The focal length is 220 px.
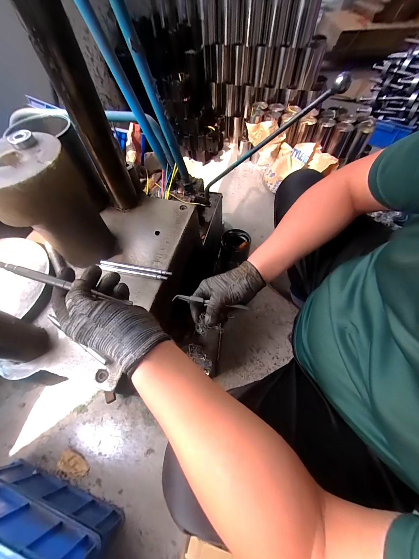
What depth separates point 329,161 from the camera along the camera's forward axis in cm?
90.2

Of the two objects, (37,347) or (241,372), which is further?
(241,372)

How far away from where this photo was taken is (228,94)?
1335 mm

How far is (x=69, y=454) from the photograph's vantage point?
653mm

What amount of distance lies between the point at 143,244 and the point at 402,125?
1637 mm

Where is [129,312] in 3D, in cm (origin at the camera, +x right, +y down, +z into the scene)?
(-9.4, 3.8, 25.5)

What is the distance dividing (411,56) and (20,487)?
90.10 inches

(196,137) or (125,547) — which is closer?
(125,547)

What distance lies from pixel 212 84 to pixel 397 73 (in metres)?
0.982

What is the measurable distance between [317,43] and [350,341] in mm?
1432

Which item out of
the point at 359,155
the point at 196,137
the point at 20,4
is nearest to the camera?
the point at 20,4

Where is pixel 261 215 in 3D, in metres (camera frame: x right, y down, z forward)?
(0.280, -0.344, 1.168)

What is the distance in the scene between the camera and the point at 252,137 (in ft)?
4.076

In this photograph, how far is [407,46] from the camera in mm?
1121

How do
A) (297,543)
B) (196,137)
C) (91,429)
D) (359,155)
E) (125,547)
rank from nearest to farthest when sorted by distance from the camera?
(297,543), (125,547), (91,429), (359,155), (196,137)

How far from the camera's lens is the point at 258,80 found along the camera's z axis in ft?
4.282

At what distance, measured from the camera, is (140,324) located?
255 millimetres

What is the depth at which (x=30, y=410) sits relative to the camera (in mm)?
738

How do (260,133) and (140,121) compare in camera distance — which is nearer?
(140,121)

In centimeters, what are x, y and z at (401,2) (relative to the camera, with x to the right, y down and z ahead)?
(141.2, -203.3, 160.3)

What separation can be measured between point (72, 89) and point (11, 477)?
921 mm

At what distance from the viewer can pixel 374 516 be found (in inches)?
8.04

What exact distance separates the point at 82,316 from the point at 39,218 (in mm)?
222
